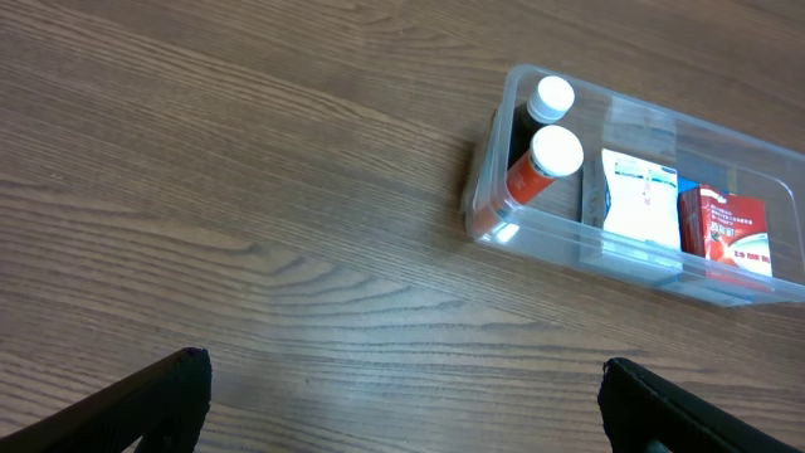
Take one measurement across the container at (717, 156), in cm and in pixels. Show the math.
Physical span ~ 15.1 cm
Opposite edges: (624, 279), (675, 110)
Span in the image = sqrt((675 - 624)**2 + (279 - 110)**2) = 177 px
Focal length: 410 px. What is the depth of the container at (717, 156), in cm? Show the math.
Depth = focal length * physical span / span in the image = 410 * 15.1 / 177 = 35.0 cm
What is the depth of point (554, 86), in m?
0.302
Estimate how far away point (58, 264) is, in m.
0.298
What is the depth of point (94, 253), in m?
0.305
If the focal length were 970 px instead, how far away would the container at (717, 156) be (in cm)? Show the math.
Depth = focal length * physical span / span in the image = 970 * 15.1 / 177 = 82.8 cm
